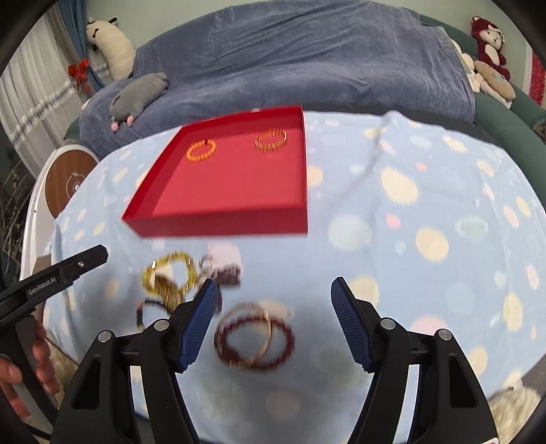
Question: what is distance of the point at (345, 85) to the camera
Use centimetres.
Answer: The point at (345, 85) sits 69.4 cm from the camera.

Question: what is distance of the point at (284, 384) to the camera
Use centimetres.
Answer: The point at (284, 384) sits 14.4 cm from the camera.

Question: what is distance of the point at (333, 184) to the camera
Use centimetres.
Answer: The point at (333, 184) sits 26.7 cm from the camera.

